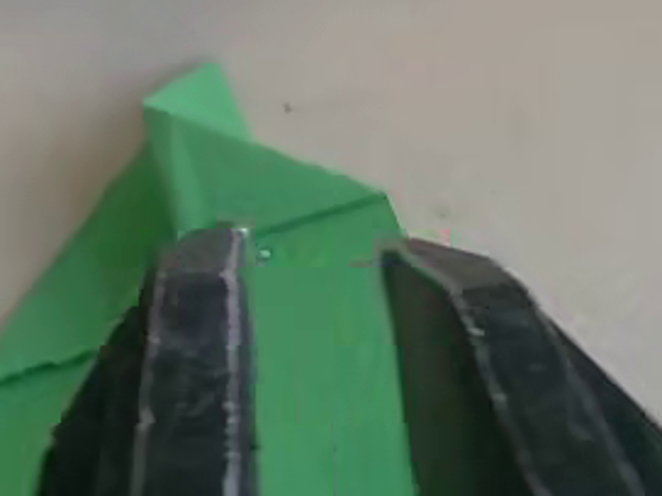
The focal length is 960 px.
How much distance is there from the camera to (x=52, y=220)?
18.8 cm

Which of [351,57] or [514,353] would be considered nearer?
[514,353]

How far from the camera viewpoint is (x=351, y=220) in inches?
7.44

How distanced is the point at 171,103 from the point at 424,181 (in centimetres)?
5.6

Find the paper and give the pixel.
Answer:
(329, 395)

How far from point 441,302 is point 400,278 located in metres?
0.011

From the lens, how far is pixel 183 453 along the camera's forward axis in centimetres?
6.5

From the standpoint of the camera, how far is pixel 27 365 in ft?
0.557

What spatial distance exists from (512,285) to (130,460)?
0.117 ft

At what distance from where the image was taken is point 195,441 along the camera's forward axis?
0.215 feet

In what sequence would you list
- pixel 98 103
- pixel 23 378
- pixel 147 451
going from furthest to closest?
pixel 98 103, pixel 23 378, pixel 147 451

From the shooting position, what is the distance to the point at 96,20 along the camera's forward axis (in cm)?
21.8

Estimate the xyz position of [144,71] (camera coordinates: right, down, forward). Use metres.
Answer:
(-0.042, -0.040, 0.211)

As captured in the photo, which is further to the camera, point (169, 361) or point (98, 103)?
point (98, 103)

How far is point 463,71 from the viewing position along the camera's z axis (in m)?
0.216

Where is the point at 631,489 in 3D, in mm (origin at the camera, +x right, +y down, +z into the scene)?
(20, 16, 67)

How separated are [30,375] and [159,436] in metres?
0.113

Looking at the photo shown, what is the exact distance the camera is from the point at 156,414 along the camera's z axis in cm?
6.7
